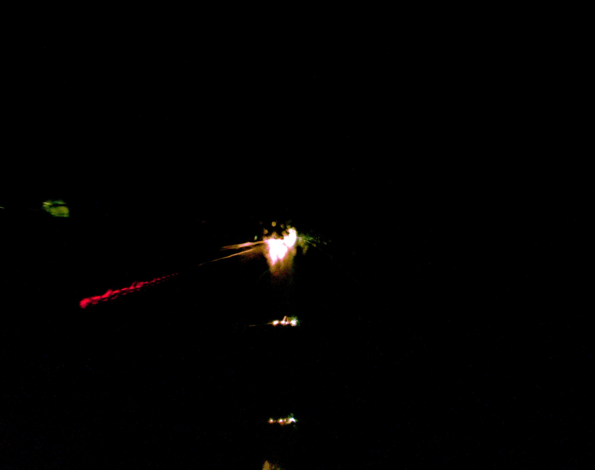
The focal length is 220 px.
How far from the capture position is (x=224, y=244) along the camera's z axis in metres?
18.4

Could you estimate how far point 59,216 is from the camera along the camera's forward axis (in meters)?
6.54

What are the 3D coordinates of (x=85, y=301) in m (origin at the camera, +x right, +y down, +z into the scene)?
(-2.28, 0.70, 2.34)

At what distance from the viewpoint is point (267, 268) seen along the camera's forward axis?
10.2m

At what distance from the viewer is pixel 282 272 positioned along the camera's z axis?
354 inches

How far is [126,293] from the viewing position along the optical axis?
2.84 metres

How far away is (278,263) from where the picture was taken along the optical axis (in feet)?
39.1

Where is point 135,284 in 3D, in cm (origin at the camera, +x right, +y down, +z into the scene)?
(-228, 69, 305)

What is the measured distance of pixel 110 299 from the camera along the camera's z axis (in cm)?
263

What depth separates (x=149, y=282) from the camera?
3.29 metres

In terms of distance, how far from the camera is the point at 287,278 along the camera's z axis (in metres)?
7.89

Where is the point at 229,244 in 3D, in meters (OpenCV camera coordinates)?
(-6.42, 0.94, 19.86)

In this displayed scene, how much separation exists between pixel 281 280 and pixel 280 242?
26071mm

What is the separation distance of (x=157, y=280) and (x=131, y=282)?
455 millimetres
